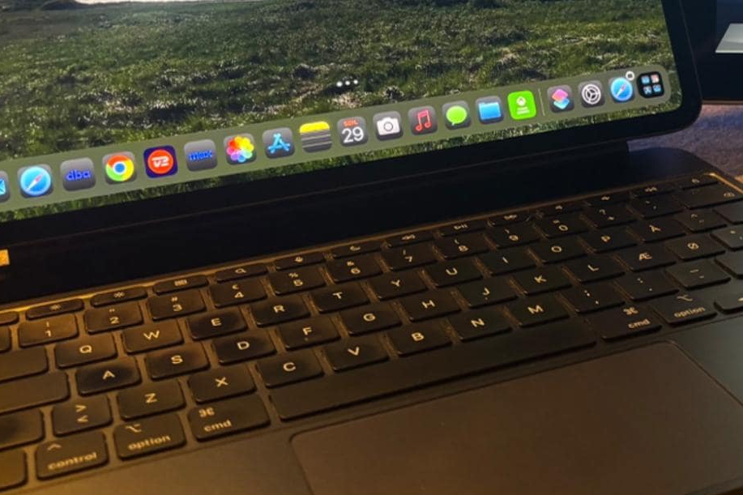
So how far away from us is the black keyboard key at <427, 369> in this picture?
Depth: 17.8 inches.
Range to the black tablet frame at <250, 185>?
21.2 inches from the camera.
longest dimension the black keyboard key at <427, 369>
I'd say 3.6 inches.
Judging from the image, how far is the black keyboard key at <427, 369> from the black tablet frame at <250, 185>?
I get 4.7 inches.
